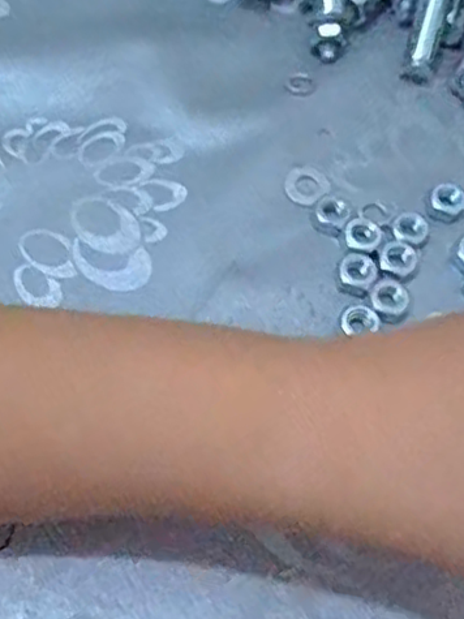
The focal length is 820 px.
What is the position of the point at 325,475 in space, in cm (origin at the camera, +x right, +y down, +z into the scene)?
(1.7, 3.1, 15.2)

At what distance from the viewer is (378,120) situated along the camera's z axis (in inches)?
12.38

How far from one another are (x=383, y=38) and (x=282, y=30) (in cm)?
4.0

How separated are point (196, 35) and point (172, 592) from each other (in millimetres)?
210

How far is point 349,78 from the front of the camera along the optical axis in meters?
0.321

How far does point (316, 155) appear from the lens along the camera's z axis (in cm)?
30.0

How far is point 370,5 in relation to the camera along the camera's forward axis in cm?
33.1

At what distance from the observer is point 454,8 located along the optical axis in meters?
0.328

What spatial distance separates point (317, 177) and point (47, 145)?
3.76 inches

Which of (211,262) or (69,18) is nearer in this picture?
(211,262)

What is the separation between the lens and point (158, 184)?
28.5 cm

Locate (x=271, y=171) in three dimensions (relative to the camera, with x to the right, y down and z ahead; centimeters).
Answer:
(1.4, -4.9, 29.5)

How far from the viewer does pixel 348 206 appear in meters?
0.289

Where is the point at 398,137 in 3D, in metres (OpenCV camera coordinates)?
(0.061, -0.063, 0.313)

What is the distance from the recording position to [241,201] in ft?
0.937

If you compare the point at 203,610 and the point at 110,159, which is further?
the point at 110,159

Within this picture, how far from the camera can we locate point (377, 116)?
315mm

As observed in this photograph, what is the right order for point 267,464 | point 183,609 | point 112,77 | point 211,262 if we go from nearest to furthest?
point 267,464, point 183,609, point 211,262, point 112,77

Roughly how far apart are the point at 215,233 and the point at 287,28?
0.322 feet

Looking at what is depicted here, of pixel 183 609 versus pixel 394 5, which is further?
pixel 394 5

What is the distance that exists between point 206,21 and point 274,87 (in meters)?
0.044

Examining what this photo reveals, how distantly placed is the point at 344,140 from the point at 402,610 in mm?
166

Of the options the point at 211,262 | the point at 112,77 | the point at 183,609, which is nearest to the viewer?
the point at 183,609
